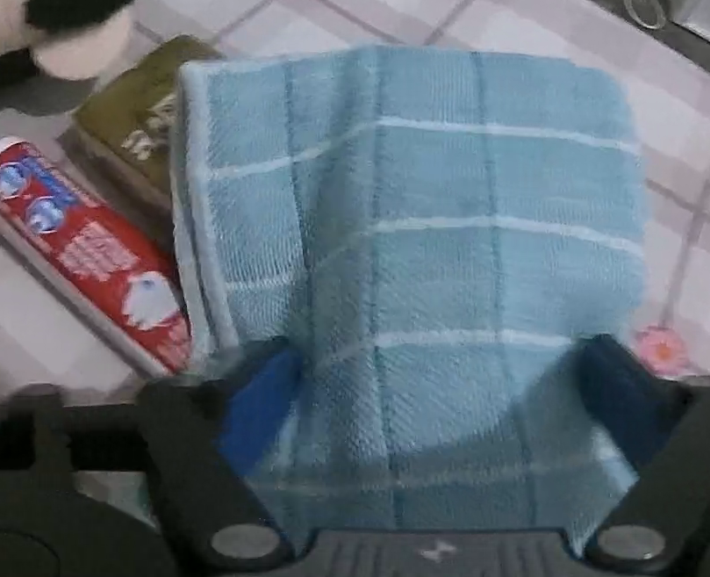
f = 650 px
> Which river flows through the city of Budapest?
The Danube
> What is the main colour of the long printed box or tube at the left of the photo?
Red
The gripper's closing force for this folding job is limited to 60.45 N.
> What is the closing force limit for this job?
60.45 N
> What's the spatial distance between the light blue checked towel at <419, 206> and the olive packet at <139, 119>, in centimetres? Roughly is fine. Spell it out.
nine centimetres
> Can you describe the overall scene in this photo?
A folded cloth with pale stripes lies on a checked surface, with the dark jaws of a gripper reaching in from the bottom edge. To its left are a long printed box or tube and a packet with pale lettering. A small flower-shaped item sits to the right of the cloth.
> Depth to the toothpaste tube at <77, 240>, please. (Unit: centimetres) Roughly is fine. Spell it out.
seventeen centimetres
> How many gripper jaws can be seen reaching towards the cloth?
There are two gripper jaws.
